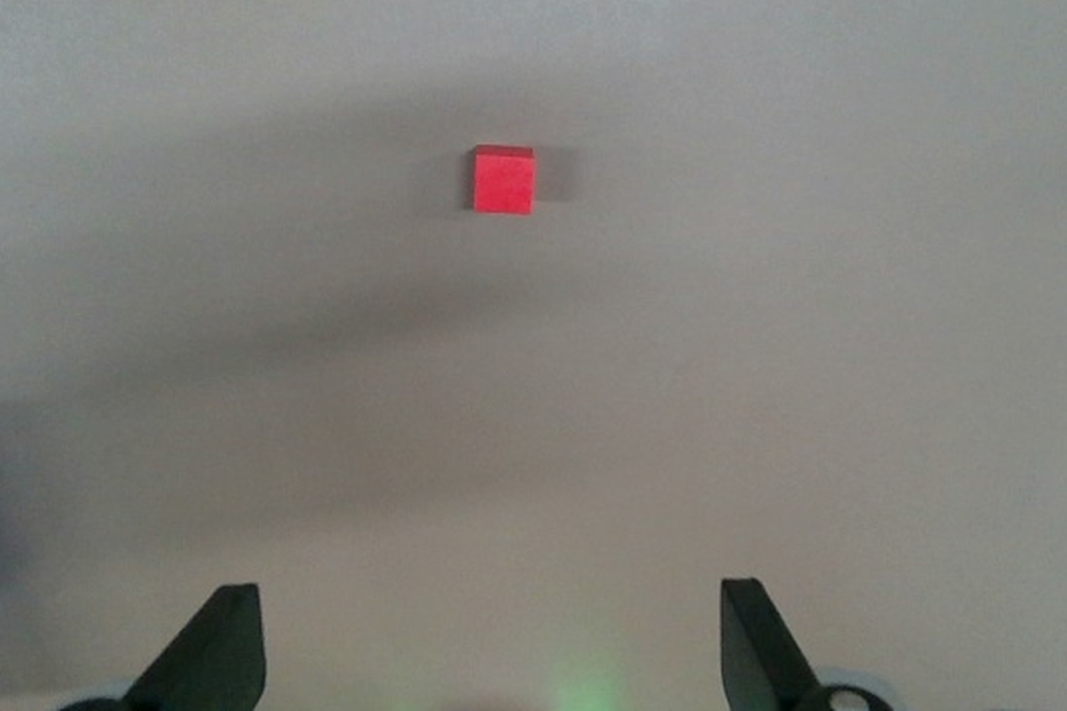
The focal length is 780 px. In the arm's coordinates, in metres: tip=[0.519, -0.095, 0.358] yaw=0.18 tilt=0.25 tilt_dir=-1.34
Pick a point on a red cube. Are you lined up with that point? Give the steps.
Red cube: at (503, 179)
Spot straight below the gripper: (513, 215)
Error right in the picture ≈ -0.005 m
Error up in the picture ≈ 0.021 m
Picture right, in the arm's axes = (cos(yaw), sin(yaw)) = (cos(0.18), sin(0.18)) = (0.984, 0.179)
Picture up, in the arm's axes = (-sin(yaw), cos(yaw)) = (-0.179, 0.984)
Move = error right × picture right + error up × picture up = -0.005 × (0.984, 0.179) + 0.021 × (-0.179, 0.984) = (-0.009, 0.020) m
New position = tip + move = (0.519, -0.095) + (-0.009, 0.020) = (0.510, -0.075) m
Distance to move = √((-0.009)² + 0.020²) = 0.022 m
Lined up (within 0.02 m)? 0.022 ≥ 0.02, so no
